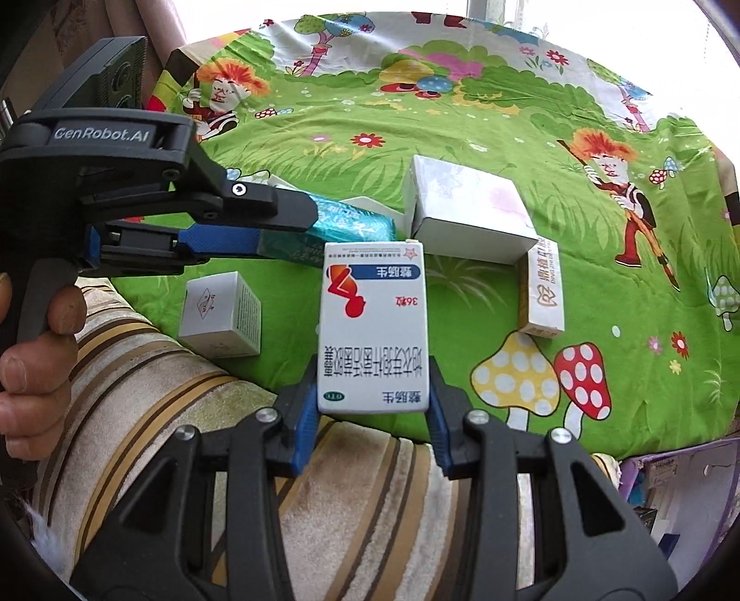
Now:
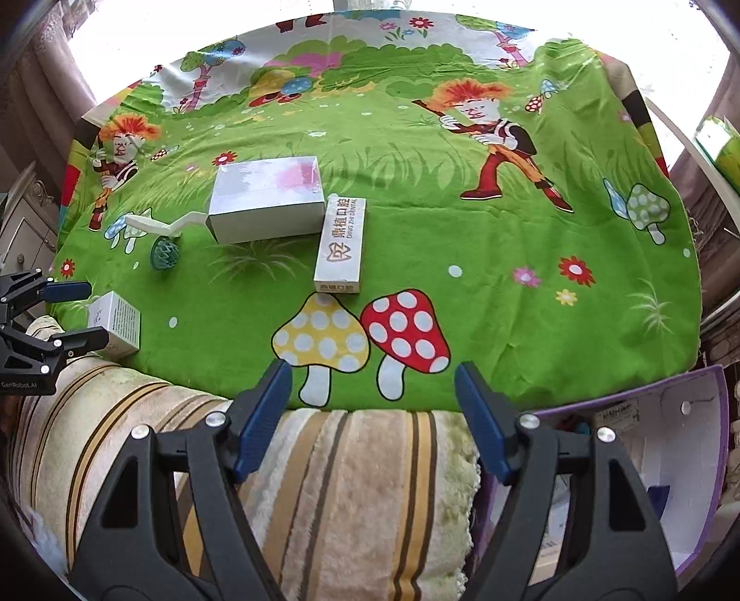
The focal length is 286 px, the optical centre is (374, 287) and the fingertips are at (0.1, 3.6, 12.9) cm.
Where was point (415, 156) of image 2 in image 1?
[576, 206]
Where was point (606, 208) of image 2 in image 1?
[703, 294]
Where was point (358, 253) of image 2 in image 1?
[561, 301]
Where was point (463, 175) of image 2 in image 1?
[614, 238]
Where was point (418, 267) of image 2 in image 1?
[592, 323]
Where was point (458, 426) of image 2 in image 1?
[612, 467]
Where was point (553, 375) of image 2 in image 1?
[662, 429]
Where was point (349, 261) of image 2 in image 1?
[556, 308]
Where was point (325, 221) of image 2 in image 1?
[529, 258]
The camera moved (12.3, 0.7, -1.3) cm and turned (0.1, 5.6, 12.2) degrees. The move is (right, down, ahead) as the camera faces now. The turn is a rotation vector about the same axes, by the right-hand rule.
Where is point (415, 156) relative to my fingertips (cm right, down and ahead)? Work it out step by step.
Same point in image 1: (576, 206)
Lens distortion: too large to triangulate
Estimated depth ≈ 26.6 cm
Right of the camera ≈ 4.2 cm
Down from the camera ≈ -13.3 cm
Offset = (right, down, depth) - fingertips = (4.2, -13.3, 26.6) - (0.1, 3.6, 12.9) = (4.1, -16.9, 13.7) cm
Between the fingers? no
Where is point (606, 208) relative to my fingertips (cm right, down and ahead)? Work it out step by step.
Same point in image 1: (703, 294)
Lens distortion: too large to triangulate
Estimated depth ≈ 19.3 cm
Right of the camera ≈ 21.8 cm
Down from the camera ≈ -7.4 cm
Offset = (right, down, depth) - fingertips = (21.8, -7.4, 19.3) - (0.1, 3.6, 12.9) = (21.7, -11.0, 6.4) cm
Between the fingers? no
